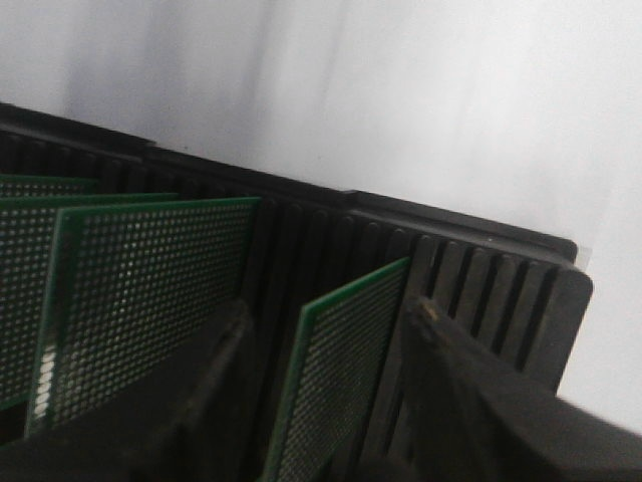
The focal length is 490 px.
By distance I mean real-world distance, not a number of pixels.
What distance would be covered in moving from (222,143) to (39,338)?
0.116 metres

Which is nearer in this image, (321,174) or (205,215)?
(205,215)

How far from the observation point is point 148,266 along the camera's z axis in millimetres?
134

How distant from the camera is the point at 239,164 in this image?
0.679 ft

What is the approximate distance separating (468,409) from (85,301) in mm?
88

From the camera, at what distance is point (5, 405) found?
0.138 metres

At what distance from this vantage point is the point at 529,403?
0.255ft

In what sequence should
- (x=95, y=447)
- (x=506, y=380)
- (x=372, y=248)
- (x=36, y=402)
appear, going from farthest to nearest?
(x=372, y=248), (x=36, y=402), (x=506, y=380), (x=95, y=447)

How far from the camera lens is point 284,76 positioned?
204 millimetres

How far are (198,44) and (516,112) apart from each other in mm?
133

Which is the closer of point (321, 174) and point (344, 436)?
point (344, 436)

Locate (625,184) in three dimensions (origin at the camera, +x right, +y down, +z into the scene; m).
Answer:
(0.121, -0.014, 0.198)

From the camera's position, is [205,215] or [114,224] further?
[205,215]

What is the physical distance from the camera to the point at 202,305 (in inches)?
6.39

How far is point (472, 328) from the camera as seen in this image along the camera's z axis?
0.172 metres

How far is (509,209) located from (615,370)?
3.10 inches

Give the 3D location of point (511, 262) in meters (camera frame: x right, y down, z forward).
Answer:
(0.064, 0.015, 0.166)

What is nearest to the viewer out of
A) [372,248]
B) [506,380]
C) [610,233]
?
[506,380]

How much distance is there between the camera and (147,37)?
0.677ft

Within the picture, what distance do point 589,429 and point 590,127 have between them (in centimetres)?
16.0

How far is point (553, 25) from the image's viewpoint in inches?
7.73

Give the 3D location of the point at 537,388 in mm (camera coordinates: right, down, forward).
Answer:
(36, 29, 84)
